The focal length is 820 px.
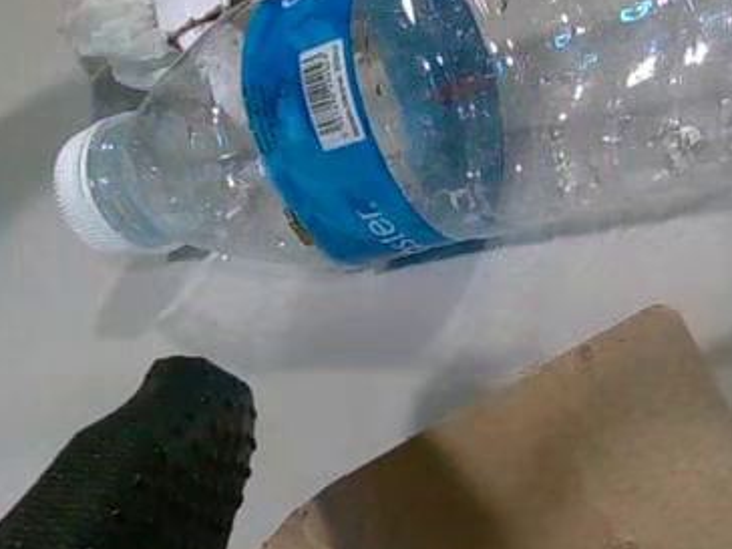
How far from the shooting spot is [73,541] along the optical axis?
0.219ft

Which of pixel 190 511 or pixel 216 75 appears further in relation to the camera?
pixel 216 75

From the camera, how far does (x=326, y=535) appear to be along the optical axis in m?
0.110

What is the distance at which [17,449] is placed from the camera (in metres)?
0.201

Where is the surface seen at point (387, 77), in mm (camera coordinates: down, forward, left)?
(-32, 137, -4)

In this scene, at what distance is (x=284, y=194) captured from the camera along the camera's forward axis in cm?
15.4

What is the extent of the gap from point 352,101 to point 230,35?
3.3cm

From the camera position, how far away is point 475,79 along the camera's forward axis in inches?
5.31

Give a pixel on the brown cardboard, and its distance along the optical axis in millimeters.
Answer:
(596, 521), 90 millimeters

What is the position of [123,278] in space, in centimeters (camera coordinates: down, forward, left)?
(0.2, 22.0, 6.1)

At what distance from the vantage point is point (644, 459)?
91mm

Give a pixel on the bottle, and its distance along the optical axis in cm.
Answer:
(493, 63), 13.4 cm

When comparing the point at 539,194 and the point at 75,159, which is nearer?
the point at 539,194

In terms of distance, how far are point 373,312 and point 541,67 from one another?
6.0 cm

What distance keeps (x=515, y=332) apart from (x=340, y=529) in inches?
2.00

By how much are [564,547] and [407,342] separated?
70 millimetres

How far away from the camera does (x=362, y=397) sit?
15.4 centimetres

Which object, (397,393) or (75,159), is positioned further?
(75,159)

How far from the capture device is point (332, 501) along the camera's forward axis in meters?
0.112
